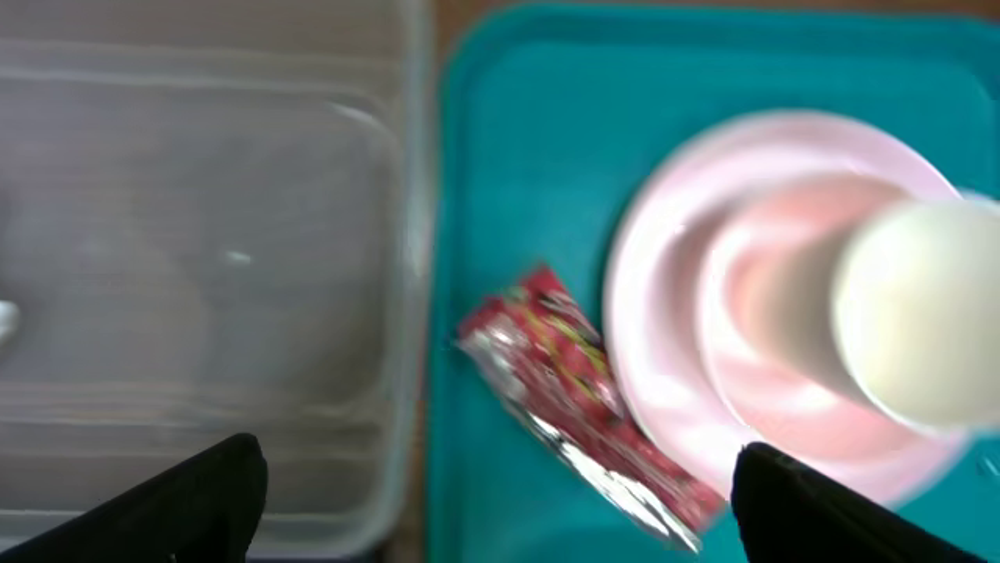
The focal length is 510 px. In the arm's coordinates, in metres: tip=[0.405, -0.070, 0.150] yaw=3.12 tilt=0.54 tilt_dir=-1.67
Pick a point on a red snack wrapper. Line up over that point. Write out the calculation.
Red snack wrapper: at (528, 338)
Going straight down, the gripper lands at: (487, 382)
Error right in the image ≈ 0.019 m
Error up in the image ≈ 0.019 m
Image right, in the arm's axes = (cos(yaw), sin(yaw)) = (cos(3.12), sin(3.12)) = (-1.000, 0.022)
Image up, in the arm's axes = (-sin(yaw), cos(yaw)) = (-0.022, -1.000)
Move = error right * image right + error up * image up = 0.019 * (-1.000, 0.022) + 0.019 * (-0.022, -1.000) = (-0.019, -0.019) m
Target = tip + move = (0.405, -0.070) + (-0.019, -0.019) = (0.386, -0.089) m
Distance to move = sqrt((-0.019)^2 + (-0.019)^2) = 0.027 m
Lined up already (within 0.02 m)? 0.027 >= 0.02, so no
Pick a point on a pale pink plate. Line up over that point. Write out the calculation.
Pale pink plate: at (761, 149)
Going straight down, the gripper lands at: (487, 382)
Error right in the image ≈ 0.132 m
Error up in the image ≈ 0.110 m
Image right, in the arm's axes = (cos(yaw), sin(yaw)) = (cos(3.12), sin(3.12)) = (-1.000, 0.022)
Image up, in the arm's axes = (-sin(yaw), cos(yaw)) = (-0.022, -1.000)
Move = error right * image right + error up * image up = 0.132 * (-1.000, 0.022) + 0.110 * (-0.022, -1.000) = (-0.134, -0.107) m
Target = tip + move = (0.405, -0.070) + (-0.134, -0.107) = (0.271, -0.177) m
Distance to move = sqrt((-0.134)^2 + (-0.107)^2) = 0.171 m
Lined up already (within 0.02 m)? 0.171 >= 0.02, so no
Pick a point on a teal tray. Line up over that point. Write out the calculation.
Teal tray: at (585, 86)
Going straight down, the gripper lands at: (487, 382)
Error right in the image ≈ 0.049 m
Error up in the image ≈ 0.146 m
Image right, in the arm's axes = (cos(yaw), sin(yaw)) = (cos(3.12), sin(3.12)) = (-1.000, 0.022)
Image up, in the arm's axes = (-sin(yaw), cos(yaw)) = (-0.022, -1.000)
Move = error right * image right + error up * image up = 0.049 * (-1.000, 0.022) + 0.146 * (-0.022, -1.000) = (-0.052, -0.145) m
Target = tip + move = (0.405, -0.070) + (-0.052, -0.145) = (0.353, -0.215) m
Distance to move = sqrt((-0.052)^2 + (-0.145)^2) = 0.154 m
Lined up already (within 0.02 m)? 0.154 >= 0.02, so no
